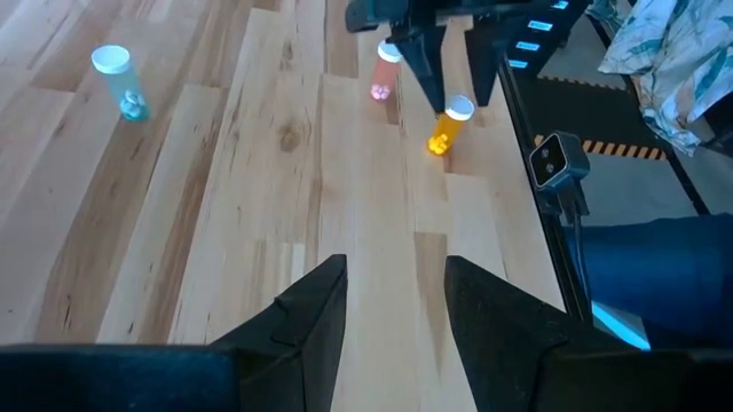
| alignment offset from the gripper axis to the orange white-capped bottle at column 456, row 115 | 6.9 cm to the right and 2.1 cm up |
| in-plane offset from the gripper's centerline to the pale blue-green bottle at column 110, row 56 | 21.5 cm to the left and 7.0 cm up |
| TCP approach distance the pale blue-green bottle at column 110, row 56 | 21.6 cm |
